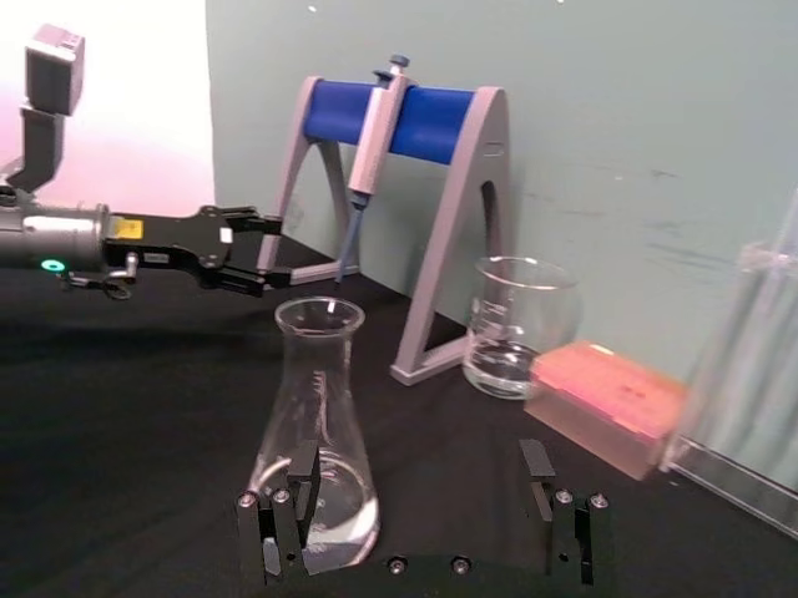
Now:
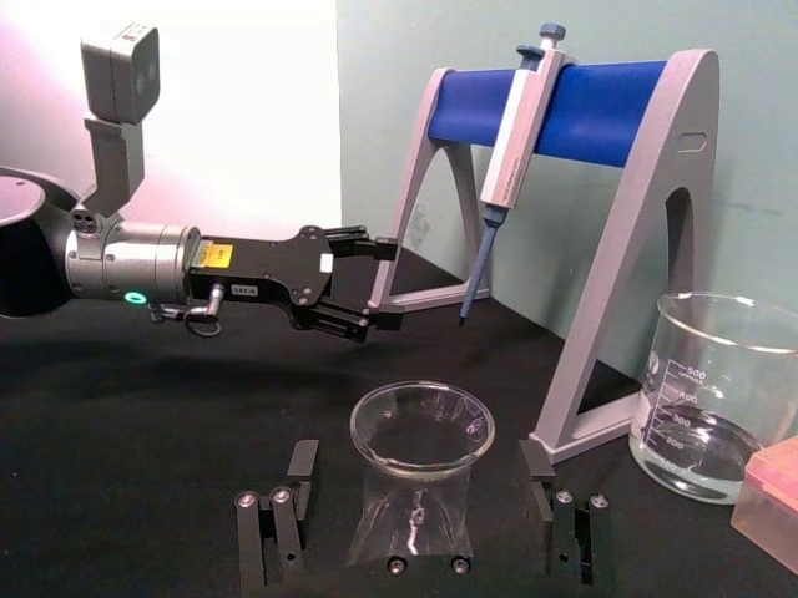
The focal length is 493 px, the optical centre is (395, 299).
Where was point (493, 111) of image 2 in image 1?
[355, 117]
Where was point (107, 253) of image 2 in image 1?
[27, 225]
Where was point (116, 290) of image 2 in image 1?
[35, 258]
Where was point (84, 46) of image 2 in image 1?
[30, 51]
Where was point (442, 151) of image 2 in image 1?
[314, 147]
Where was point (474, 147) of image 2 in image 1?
[341, 145]
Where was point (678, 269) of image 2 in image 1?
[492, 240]
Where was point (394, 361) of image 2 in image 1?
hidden
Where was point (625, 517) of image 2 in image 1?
[458, 413]
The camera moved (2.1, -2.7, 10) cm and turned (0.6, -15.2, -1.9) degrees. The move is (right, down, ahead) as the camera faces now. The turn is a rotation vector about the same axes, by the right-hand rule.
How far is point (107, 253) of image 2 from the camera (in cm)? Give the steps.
In image 1: (27, 225)
Lens distortion: small
Corrected for the turn = (27, 225) rotated by (-0.6, 15.2, 1.9) degrees = (203, 232)
Shift in x = 203 − 107 = 96 px
Pixels from centre = 203 − 395 = -192 px
Depth = (focal length × move right − pixels from centre × move ahead) ÷ shift = (493 × 2.1 − (-192) × 10) ÷ 96 = (1035.3 − (-1920)) ÷ 96 = 2955.3 ÷ 96 = 30.8 cm
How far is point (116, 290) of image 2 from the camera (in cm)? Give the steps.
In image 1: (35, 258)
Lens distortion: small
Corrected for the turn = (35, 258) rotated by (-0.6, 15.2, 1.9) degrees = (208, 260)
Shift in x = 208 − 116 = 92 px
Pixels from centre = 208 − 395 = -187 px
Depth = (focal length × move right − pixels from centre × move ahead) ÷ shift = (493 × 2.1 − (-187) × 10) ÷ 92 = (1035.3 − (-1870)) ÷ 92 = 2905.3 ÷ 92 = 31.6 cm
